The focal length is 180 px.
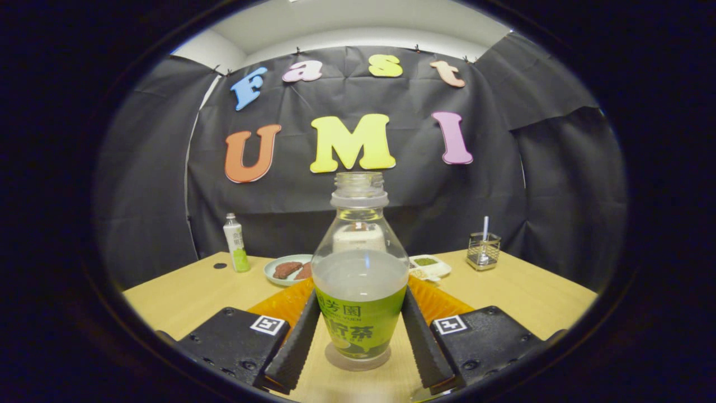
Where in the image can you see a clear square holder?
(484,250)

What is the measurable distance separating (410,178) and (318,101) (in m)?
0.589

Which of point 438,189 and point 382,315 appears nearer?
point 382,315

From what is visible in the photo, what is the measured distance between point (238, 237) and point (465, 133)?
1.022 metres

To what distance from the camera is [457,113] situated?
0.680 metres

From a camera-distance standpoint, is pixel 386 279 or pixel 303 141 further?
pixel 303 141

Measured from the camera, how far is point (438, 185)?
2.249 feet

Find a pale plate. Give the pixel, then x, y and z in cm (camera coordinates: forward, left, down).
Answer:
[272,266], at (47.6, 27.9, 21.5)

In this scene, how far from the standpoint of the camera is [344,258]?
9.4cm

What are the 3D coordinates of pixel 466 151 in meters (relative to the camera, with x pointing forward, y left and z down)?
(0.683, -0.466, -0.279)

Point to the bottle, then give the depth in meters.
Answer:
(360, 274), 0.090 meters

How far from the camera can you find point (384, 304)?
8.9 centimetres

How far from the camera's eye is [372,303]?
8.6cm

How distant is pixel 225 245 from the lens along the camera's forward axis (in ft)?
2.153

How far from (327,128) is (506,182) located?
89.7 cm

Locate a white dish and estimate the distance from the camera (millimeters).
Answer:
(432, 265), 462 millimeters

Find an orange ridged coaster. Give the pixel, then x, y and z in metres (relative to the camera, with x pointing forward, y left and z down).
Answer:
(442, 300), at (0.092, -0.051, 0.070)

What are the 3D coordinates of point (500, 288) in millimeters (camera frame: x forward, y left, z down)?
(271, -311, 216)

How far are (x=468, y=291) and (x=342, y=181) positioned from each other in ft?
1.301

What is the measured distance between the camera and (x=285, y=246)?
67.3 cm

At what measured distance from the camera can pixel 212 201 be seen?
2.088 ft
